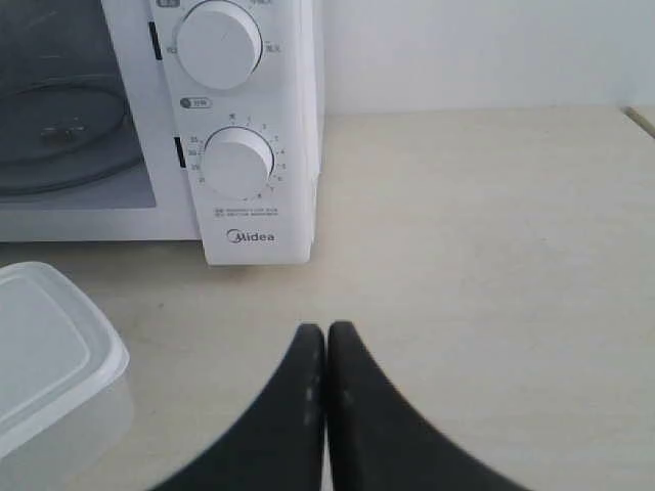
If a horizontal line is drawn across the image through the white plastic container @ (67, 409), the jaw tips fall above it.
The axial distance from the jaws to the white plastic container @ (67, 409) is 10 centimeters.
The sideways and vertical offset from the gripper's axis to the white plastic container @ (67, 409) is 12 centimeters left and 10 centimeters down.
